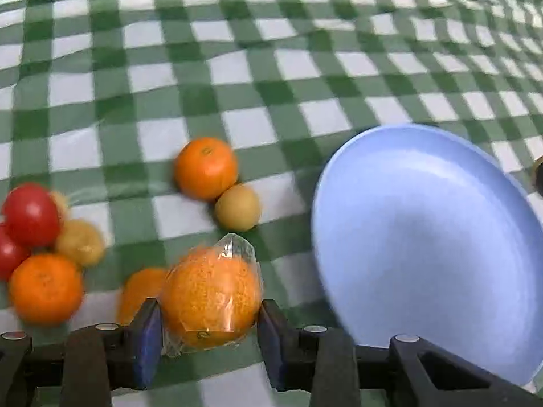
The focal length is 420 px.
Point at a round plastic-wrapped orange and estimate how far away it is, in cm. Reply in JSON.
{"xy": [212, 303], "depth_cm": 13.9}
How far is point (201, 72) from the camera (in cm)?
32.1
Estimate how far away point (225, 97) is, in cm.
31.2
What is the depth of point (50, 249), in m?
0.222
